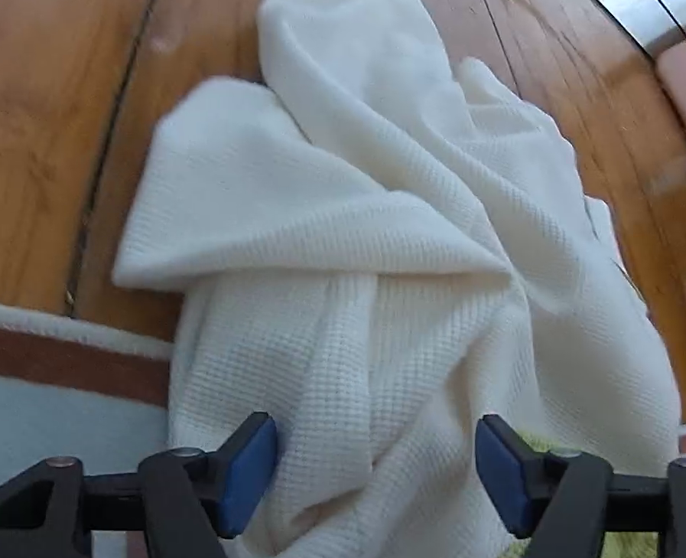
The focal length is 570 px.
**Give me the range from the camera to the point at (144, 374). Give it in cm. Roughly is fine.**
Around 21 cm.

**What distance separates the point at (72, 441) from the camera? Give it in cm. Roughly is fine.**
18 cm or so.

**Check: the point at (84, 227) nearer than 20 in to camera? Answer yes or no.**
yes

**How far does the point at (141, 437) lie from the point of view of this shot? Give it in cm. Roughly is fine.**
Depth: 20 cm.

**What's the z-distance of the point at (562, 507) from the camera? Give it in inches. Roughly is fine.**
The depth is 3 in.

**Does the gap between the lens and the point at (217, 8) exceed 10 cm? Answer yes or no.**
yes

